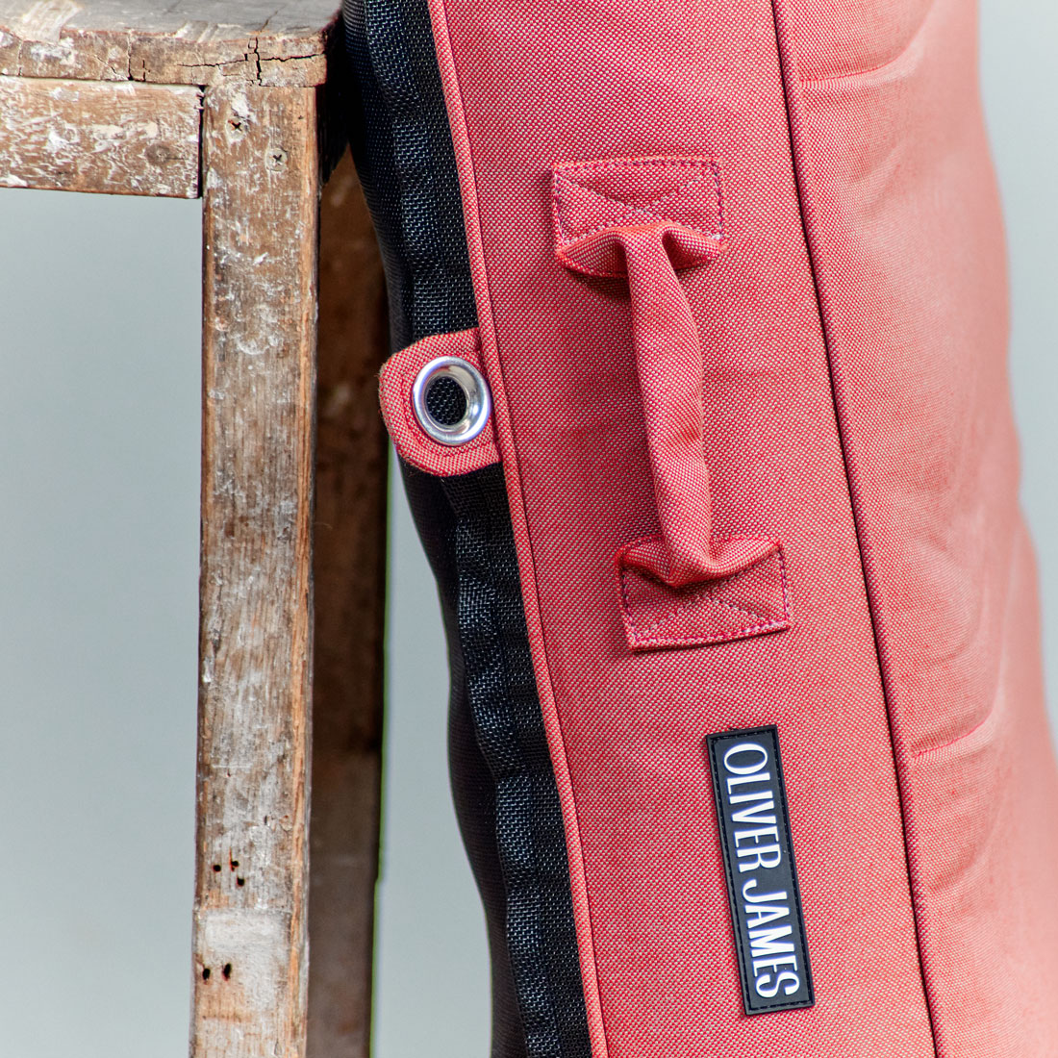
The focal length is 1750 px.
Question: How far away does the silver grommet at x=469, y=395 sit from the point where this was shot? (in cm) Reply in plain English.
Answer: The silver grommet at x=469, y=395 has a depth from the camera of 52.5 cm.

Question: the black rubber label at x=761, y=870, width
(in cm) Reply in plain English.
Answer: The width of the black rubber label at x=761, y=870 is 2.0 cm.

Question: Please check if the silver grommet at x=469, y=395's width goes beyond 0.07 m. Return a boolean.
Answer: false

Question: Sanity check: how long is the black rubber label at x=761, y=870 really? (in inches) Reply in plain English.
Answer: Physically, the black rubber label at x=761, y=870 is about 3.3 in in length.

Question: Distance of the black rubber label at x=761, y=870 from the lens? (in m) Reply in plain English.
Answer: In camera coordinates, the black rubber label at x=761, y=870 has a depth of 0.517 m.

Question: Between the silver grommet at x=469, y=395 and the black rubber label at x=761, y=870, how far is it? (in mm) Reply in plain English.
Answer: The silver grommet at x=469, y=395 lies at a distance from the black rubber label at x=761, y=870 of about 166 mm.

